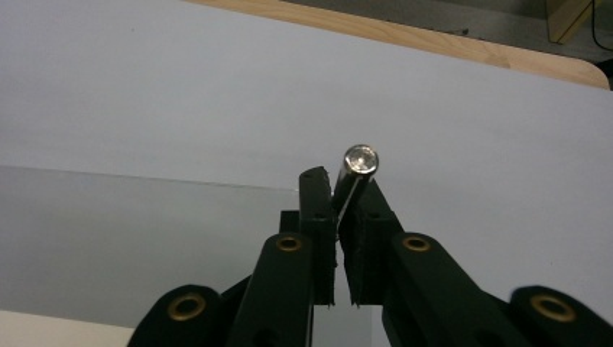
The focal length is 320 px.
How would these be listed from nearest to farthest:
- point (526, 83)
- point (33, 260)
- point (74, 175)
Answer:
point (33, 260), point (74, 175), point (526, 83)

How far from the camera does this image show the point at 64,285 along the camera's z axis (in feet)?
0.632

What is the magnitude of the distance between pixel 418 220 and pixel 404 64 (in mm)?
149

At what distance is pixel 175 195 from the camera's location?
0.222 m

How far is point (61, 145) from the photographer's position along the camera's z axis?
24.3 cm

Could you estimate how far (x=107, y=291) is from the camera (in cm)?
19.1

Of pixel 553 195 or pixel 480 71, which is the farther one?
pixel 480 71

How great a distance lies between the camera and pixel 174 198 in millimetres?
220

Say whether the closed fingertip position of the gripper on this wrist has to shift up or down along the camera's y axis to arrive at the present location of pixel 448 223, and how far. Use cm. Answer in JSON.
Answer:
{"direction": "down", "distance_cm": 2.7}

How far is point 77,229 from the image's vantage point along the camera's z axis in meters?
0.210

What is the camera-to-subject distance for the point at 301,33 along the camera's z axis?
0.303 m

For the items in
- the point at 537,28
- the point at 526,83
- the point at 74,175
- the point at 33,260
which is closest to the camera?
the point at 33,260

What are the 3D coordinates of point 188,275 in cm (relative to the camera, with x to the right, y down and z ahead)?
(-7.3, 6.4, 19.5)

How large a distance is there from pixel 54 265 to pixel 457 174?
0.280m

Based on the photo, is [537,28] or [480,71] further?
[537,28]

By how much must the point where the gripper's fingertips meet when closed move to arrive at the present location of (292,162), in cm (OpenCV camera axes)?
(-1.9, -1.4, 12.2)

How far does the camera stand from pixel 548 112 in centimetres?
25.9

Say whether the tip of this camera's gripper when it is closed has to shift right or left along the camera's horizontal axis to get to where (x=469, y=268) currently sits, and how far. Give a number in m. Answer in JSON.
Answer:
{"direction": "right", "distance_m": 0.095}

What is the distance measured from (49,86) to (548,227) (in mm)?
409

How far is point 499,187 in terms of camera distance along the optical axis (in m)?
0.226

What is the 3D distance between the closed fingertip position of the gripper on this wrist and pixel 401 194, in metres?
0.125

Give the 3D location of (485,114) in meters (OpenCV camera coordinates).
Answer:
(0.147, -0.048, 0.257)

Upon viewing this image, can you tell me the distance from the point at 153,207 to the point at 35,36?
0.238 meters

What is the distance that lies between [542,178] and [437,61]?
132 millimetres

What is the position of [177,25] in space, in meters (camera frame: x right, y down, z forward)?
(-0.128, -0.147, 0.311)

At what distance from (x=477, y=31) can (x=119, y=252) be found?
1.445m

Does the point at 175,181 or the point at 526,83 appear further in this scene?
the point at 526,83
